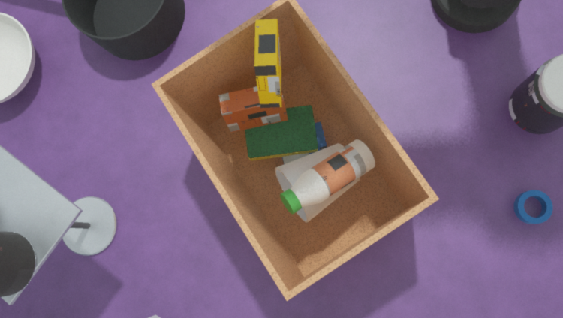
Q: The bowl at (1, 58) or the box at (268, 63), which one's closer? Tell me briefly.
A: Closer: the box
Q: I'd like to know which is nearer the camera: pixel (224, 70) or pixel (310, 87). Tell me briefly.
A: Going with pixel (224, 70).
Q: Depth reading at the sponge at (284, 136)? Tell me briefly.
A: Maybe 28.8 inches.
